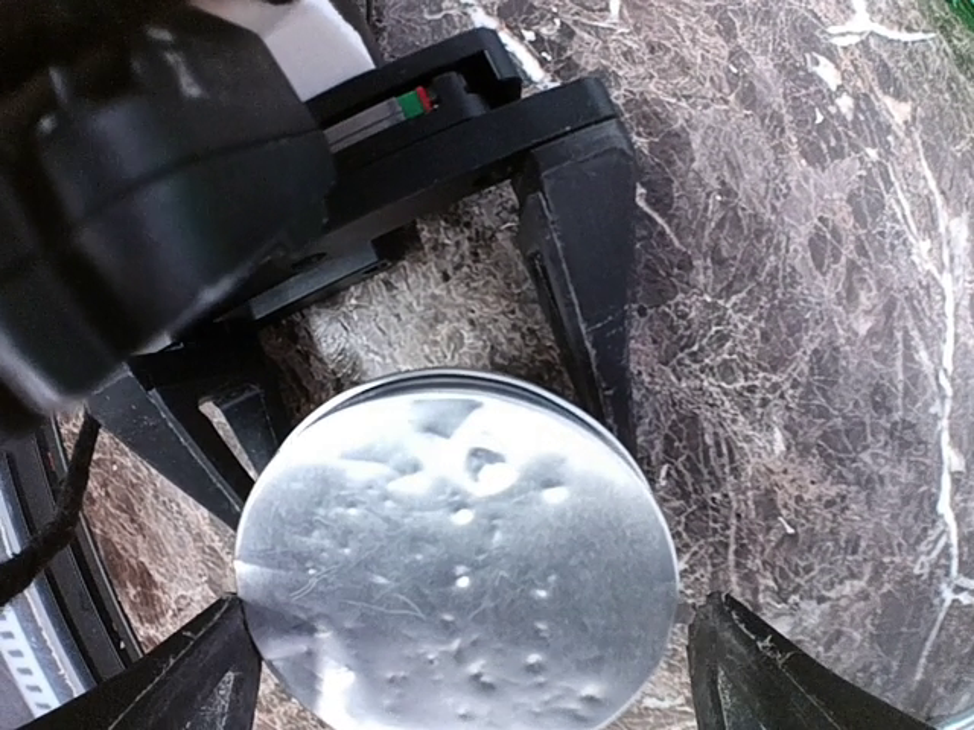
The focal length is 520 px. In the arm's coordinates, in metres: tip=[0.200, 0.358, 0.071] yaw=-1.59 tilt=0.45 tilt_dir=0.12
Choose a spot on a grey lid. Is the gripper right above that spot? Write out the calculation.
Grey lid: pixel (458, 561)
Going straight down, the gripper lands at: (474, 630)
Gap right in the picture ≈ -0.001 m
Gap up in the picture ≈ 0.020 m
Picture right, in the arm's axes = (cos(yaw), sin(yaw)) = (cos(-1.59), sin(-1.59)) = (-0.019, -1.000)
Picture up, in the arm's axes = (-sin(yaw), cos(yaw)) = (1.000, -0.019)
Move = gap right × picture right + gap up × picture up = -0.001 × (-0.019, -1.000) + 0.020 × (1.000, -0.019) = (0.020, 0.001) m
Goal = tip + move = (0.200, 0.358) + (0.020, 0.001) = (0.220, 0.359) m
Length of the move = √(0.020² + 0.001²) = 0.02002 m
Lined up (within 0.02 m)? 0.02002 ≥ 0.02, so no
